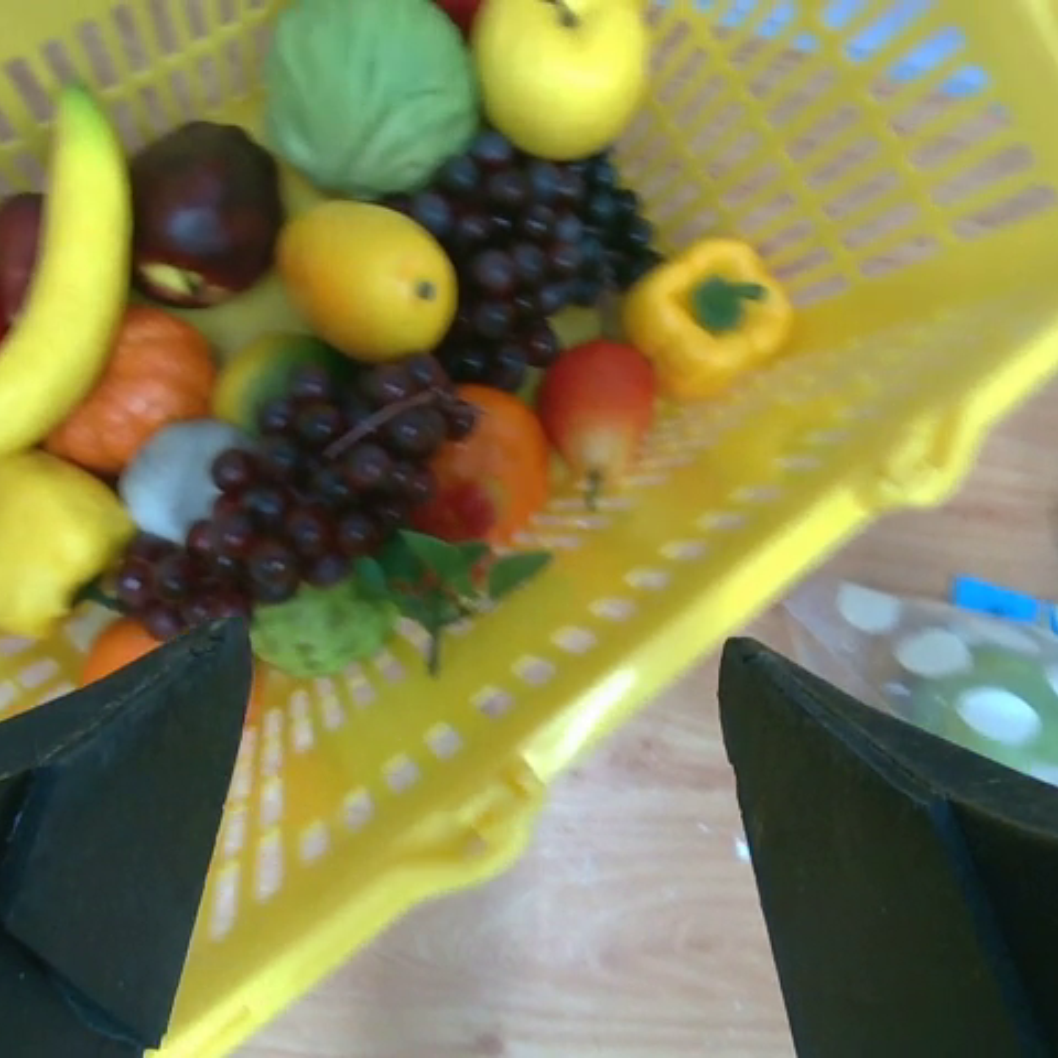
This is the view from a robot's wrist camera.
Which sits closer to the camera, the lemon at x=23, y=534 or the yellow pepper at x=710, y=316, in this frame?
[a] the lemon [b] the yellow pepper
[a] the lemon

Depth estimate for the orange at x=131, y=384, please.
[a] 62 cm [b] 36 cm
[b] 36 cm

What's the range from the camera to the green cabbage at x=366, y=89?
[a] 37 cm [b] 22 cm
[a] 37 cm

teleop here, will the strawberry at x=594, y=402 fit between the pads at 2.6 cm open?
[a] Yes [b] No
[b] No

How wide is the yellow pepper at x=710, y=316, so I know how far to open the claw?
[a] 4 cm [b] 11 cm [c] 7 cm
[c] 7 cm

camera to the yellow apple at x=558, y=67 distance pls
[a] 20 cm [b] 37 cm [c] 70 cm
[b] 37 cm

